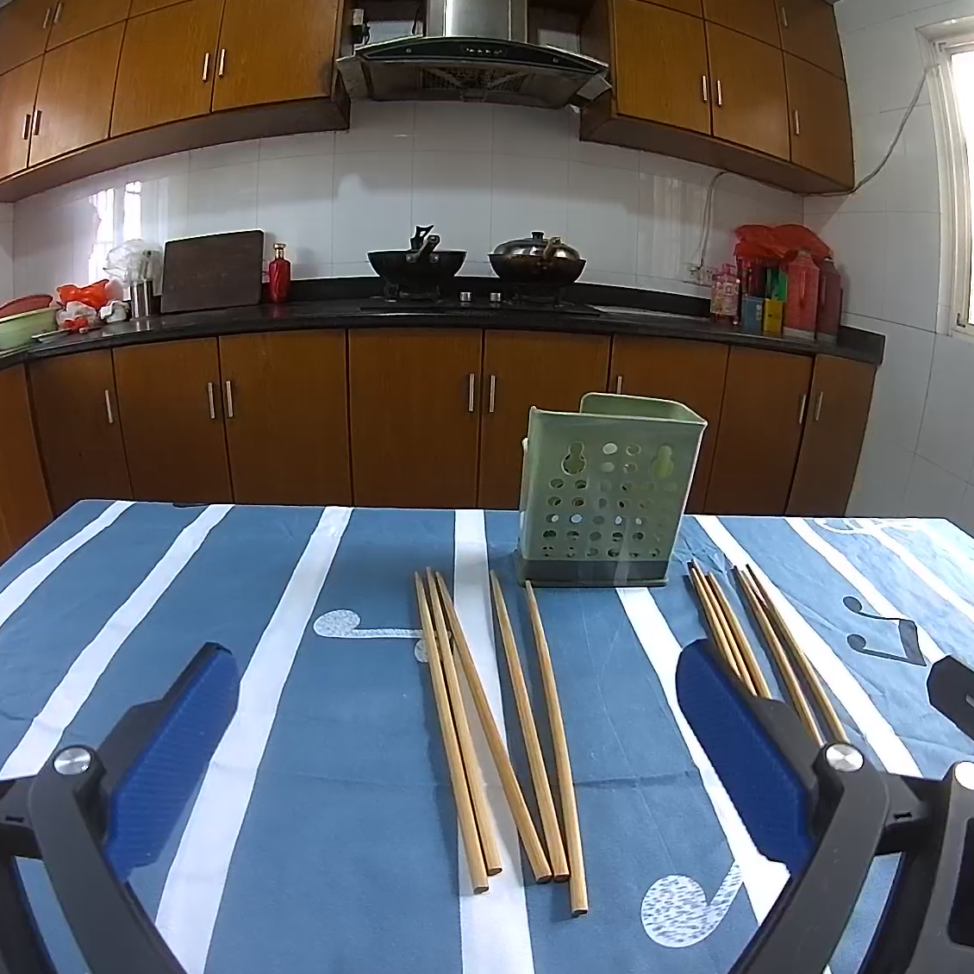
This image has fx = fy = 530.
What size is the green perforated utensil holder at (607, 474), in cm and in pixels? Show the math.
True size ≈ 15.8 cm
Opposite edges: (602, 585), (619, 395)
Size in the image = √((619 − 602)² + (585 − 395)²) = 191 px
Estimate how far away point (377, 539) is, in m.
0.486
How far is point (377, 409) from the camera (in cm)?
150.8
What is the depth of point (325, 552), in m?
0.461
